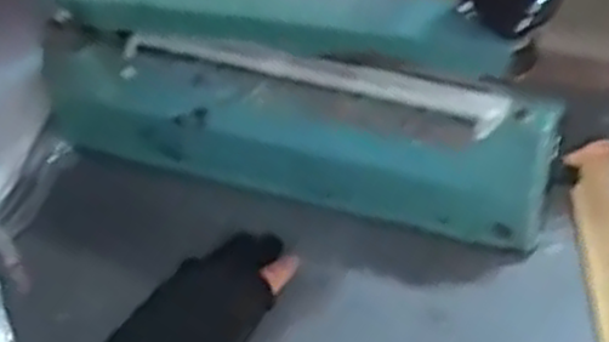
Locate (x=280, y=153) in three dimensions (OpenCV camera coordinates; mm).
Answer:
(-13, -10, 531)

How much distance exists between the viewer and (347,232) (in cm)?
54.4

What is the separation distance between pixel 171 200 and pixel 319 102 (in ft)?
0.404

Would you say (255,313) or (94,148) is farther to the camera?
(94,148)

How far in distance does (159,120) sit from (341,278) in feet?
0.449

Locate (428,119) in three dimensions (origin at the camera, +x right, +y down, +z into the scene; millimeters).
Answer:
(68, -28, 483)

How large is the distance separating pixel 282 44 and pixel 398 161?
9.1 cm

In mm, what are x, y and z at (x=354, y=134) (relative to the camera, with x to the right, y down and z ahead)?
(29, -21, 507)

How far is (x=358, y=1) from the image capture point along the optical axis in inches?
17.53

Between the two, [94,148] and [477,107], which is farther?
[94,148]

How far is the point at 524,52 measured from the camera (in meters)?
0.414

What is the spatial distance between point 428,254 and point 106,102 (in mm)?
205

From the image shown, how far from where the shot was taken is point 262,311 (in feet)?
1.615

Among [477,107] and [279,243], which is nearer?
[477,107]

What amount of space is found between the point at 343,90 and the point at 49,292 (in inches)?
8.28

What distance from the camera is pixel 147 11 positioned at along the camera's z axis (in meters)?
0.491

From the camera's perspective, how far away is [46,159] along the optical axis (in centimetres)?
57.2

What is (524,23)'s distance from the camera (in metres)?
0.395

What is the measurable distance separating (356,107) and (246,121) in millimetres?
67

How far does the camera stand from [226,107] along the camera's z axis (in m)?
0.520

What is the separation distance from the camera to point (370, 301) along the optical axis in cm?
50.3
